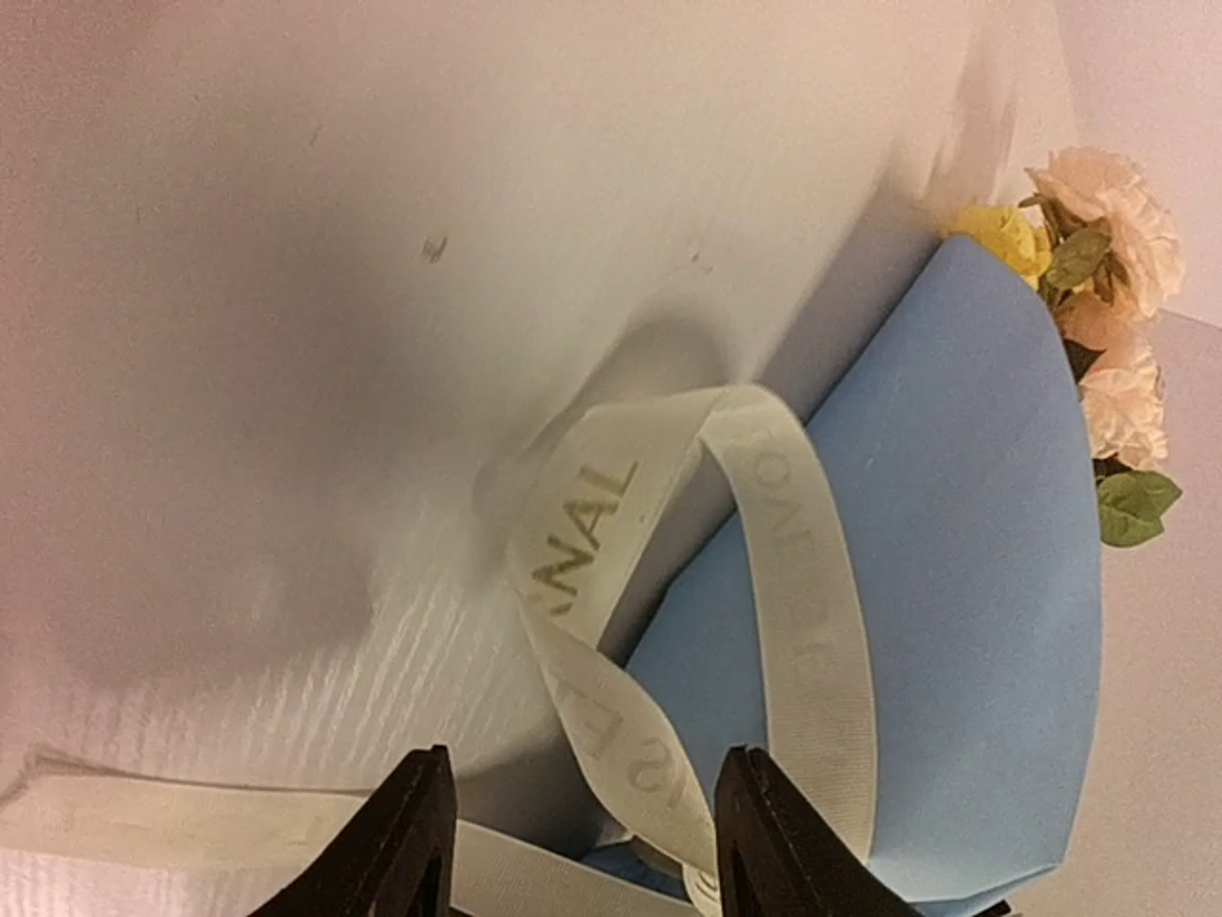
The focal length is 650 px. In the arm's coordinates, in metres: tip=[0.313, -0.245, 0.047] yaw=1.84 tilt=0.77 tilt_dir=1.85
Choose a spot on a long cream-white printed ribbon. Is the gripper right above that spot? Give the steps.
Long cream-white printed ribbon: at (621, 463)
Spot straight below the gripper: (442, 641)
Gap right in the picture ≈ 0.038 m
Gap up in the picture ≈ 0.031 m
Picture right, in the arm's axes = (cos(yaw), sin(yaw)) = (cos(1.84), sin(1.84)) = (-0.266, 0.964)
Picture up, in the arm's axes = (-sin(yaw), cos(yaw)) = (-0.964, -0.266)
Move = gap right × picture right + gap up × picture up = 0.038 × (-0.266, 0.964) + 0.031 × (-0.964, -0.266) = (-0.040, 0.028) m
New position = tip + move = (0.313, -0.245) + (-0.040, 0.028) = (0.273, -0.217) m
Length of the move = √((-0.040)² + 0.028²) = 0.049 m
Lined up (within 0.02 m)? 0.049 ≥ 0.02, so no
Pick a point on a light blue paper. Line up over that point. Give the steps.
Light blue paper: at (948, 438)
Spot straight below the gripper: (442, 641)
Gap right in the picture ≈ 0.120 m
Gap up in the picture ≈ 0.024 m
Picture right, in the arm's axes = (cos(yaw), sin(yaw)) = (cos(1.84), sin(1.84)) = (-0.266, 0.964)
Picture up, in the arm's axes = (-sin(yaw), cos(yaw)) = (-0.964, -0.266)
Move = gap right × picture right + gap up × picture up = 0.120 × (-0.266, 0.964) + 0.024 × (-0.964, -0.266) = (-0.055, 0.109) m
New position = tip + move = (0.313, -0.245) + (-0.055, 0.109) = (0.258, -0.136) m
Length of the move = √((-0.055)² + 0.109²) = 0.122 m
Already lined up (within 0.02 m)? 0.122 ≥ 0.02, so no
